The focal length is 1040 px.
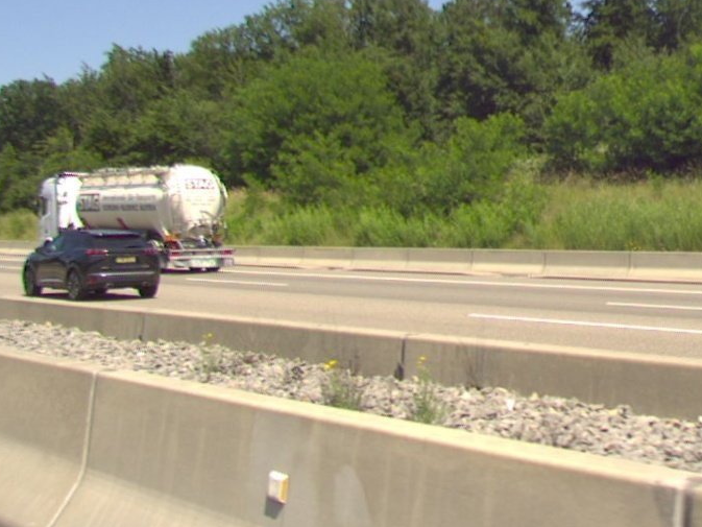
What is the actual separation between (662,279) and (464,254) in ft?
42.6

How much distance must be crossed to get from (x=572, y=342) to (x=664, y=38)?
6229cm

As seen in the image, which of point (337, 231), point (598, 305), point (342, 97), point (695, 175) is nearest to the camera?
point (598, 305)

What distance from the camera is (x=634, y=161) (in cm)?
4485

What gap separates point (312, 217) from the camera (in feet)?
164

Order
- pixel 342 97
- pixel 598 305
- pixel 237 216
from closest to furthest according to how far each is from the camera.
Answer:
pixel 598 305 < pixel 237 216 < pixel 342 97

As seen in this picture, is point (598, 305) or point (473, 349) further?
point (598, 305)

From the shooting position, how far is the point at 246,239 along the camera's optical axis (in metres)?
38.3

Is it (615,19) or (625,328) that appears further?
(615,19)

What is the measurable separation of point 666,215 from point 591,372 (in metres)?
23.8

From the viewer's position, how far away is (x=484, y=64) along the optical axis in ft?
210

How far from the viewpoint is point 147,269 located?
22.3m

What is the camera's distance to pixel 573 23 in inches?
3037

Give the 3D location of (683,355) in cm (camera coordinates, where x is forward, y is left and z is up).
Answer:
(1195, -393, -109)

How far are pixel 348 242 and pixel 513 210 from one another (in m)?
10.2

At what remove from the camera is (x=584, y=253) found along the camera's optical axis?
35.6 m

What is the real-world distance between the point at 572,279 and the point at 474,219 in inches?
450

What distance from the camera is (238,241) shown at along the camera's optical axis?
38.3m

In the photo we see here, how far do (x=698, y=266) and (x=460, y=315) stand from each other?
11432 millimetres

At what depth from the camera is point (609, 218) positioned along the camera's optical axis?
35.3 metres

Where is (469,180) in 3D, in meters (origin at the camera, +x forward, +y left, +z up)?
(43.55, -4.94, 3.37)

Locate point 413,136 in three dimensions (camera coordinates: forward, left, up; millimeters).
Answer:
(73512, -4450, 8602)
